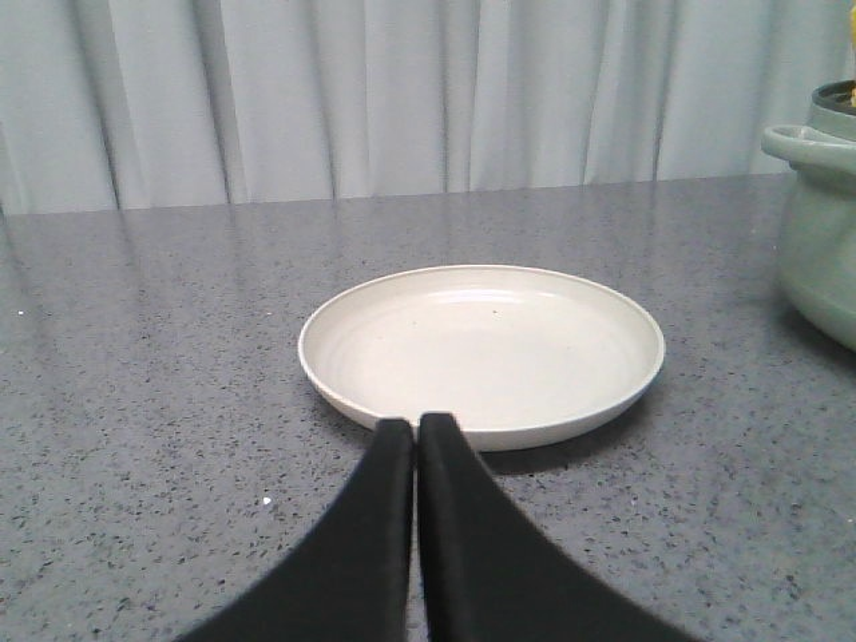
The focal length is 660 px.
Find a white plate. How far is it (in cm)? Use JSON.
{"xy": [482, 349], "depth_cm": 39.4}
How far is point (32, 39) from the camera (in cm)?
68.1
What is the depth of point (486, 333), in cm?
41.2
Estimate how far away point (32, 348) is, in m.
0.440
